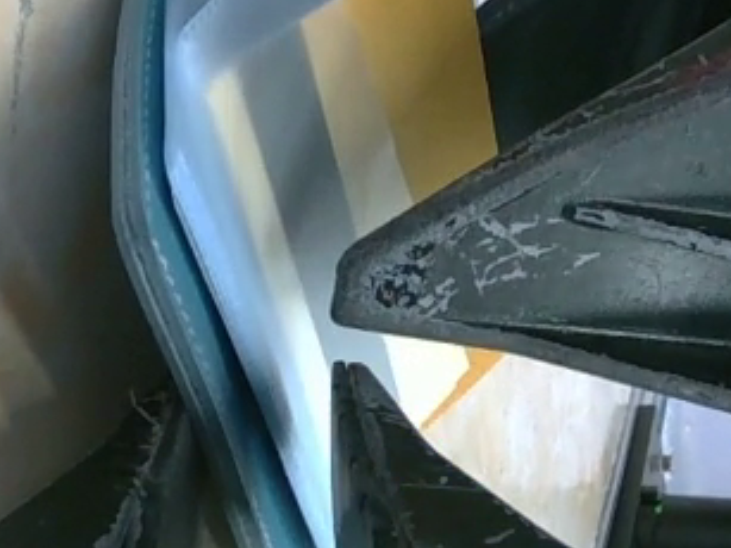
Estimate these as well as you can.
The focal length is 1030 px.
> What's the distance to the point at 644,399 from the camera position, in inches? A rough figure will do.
It's 25 inches away.
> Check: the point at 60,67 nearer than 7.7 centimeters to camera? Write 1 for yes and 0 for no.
0
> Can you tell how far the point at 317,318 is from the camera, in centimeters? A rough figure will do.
The depth is 16 centimeters.
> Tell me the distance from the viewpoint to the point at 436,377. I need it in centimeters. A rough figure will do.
Estimated at 19 centimeters.
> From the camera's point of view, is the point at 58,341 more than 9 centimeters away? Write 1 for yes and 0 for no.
1
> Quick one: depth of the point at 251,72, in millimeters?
145 millimeters from the camera.
